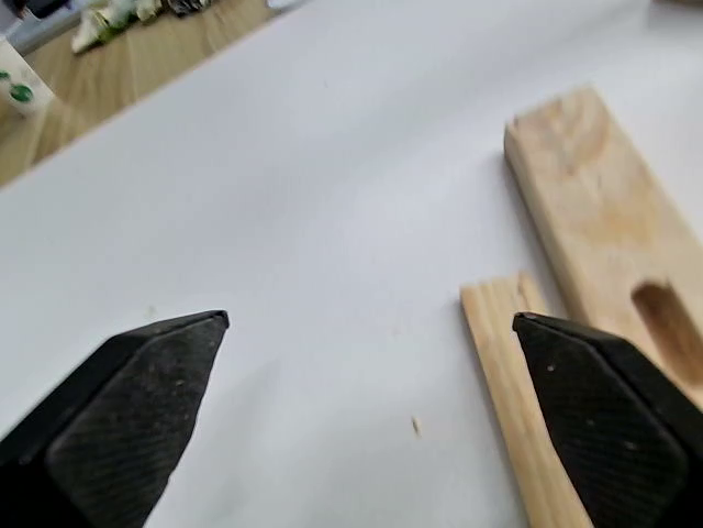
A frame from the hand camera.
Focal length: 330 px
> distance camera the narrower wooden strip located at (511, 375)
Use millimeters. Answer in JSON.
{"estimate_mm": 117}
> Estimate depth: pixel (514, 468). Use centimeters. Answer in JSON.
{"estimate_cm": 10.7}
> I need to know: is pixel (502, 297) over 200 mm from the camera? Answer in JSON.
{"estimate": false}
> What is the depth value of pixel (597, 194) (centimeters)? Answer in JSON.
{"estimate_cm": 13.4}
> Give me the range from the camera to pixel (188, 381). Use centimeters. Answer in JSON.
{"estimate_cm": 7.9}
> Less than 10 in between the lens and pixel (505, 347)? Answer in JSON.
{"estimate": true}
